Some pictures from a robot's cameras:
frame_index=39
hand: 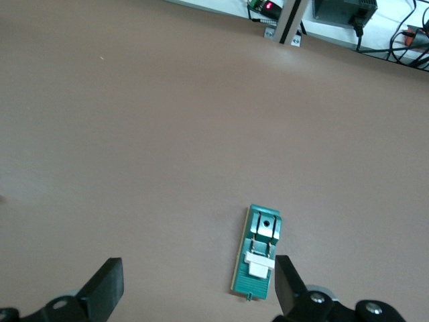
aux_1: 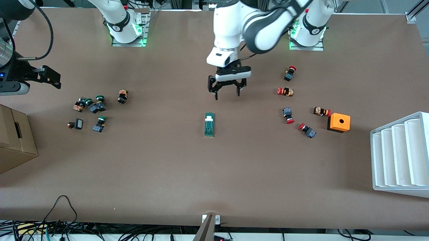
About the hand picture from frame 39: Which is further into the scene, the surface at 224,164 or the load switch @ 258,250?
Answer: the surface at 224,164
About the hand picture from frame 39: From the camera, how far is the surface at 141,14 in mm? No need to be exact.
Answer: 532mm
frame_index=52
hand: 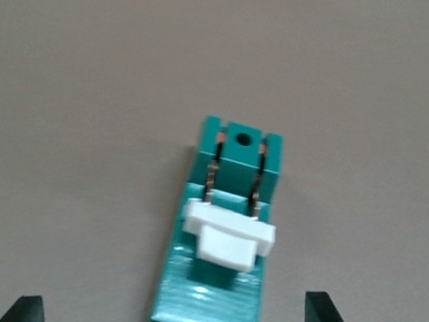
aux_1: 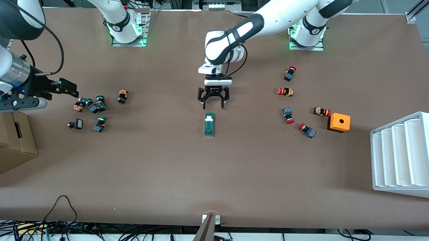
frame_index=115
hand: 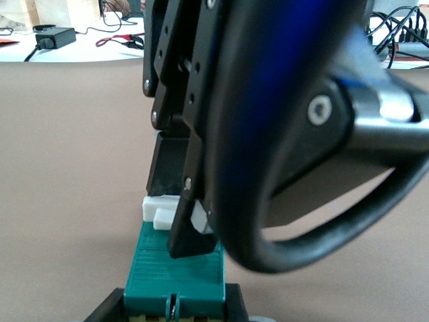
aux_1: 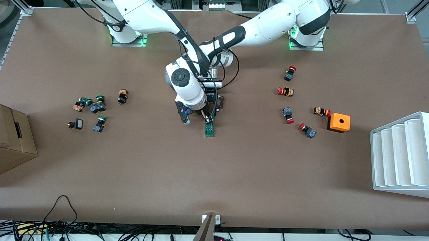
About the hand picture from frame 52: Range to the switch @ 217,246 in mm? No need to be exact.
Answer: 178mm
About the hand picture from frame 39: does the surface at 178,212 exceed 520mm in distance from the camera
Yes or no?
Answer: no
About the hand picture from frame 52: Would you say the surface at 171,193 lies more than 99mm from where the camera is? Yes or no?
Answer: yes
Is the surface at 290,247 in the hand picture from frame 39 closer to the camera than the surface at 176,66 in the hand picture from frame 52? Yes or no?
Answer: no
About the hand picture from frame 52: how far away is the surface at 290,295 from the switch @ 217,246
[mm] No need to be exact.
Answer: 64mm
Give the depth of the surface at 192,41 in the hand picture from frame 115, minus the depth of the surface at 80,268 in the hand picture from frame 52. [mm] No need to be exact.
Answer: -84mm
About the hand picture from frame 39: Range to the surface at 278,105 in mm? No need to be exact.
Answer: 474mm
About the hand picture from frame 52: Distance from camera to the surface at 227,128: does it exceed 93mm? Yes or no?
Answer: yes
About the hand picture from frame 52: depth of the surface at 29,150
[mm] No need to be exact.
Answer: 237mm
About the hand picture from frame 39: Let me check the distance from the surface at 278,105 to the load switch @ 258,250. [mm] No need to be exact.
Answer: 264mm
